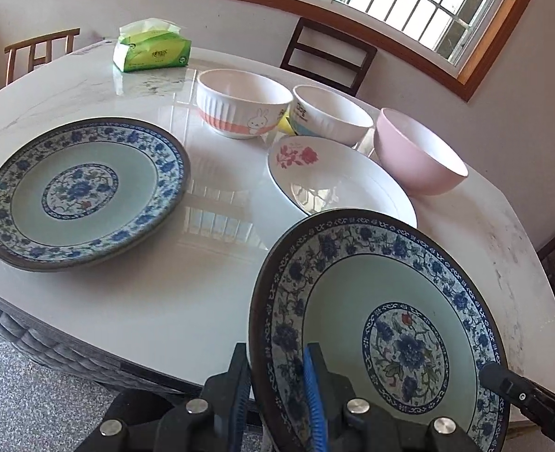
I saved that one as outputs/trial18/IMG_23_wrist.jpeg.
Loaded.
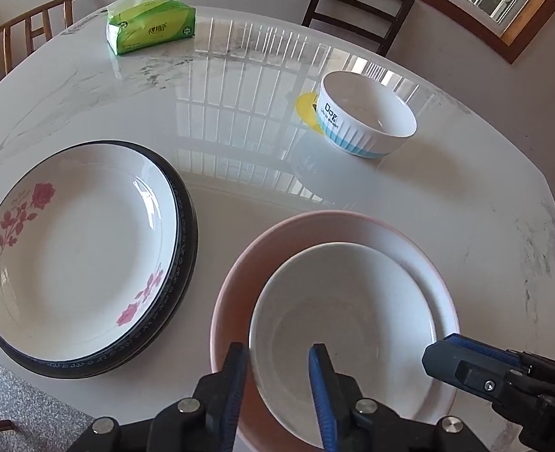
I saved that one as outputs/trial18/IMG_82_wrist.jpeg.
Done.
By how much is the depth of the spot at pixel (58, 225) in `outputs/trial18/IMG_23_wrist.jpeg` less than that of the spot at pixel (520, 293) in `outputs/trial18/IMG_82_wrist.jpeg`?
125 mm
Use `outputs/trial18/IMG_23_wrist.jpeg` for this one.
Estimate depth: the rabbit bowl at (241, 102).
271 mm
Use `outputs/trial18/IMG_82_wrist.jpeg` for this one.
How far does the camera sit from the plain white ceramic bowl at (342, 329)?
162 mm
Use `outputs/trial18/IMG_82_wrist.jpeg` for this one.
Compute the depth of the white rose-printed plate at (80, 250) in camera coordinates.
182 mm
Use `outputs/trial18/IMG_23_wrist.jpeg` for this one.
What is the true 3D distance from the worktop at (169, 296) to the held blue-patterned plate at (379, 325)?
138 mm
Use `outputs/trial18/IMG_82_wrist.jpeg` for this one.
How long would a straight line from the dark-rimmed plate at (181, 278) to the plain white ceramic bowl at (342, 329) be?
106 mm
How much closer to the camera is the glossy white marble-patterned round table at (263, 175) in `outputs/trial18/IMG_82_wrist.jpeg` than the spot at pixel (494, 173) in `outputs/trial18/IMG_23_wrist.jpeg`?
1004 mm
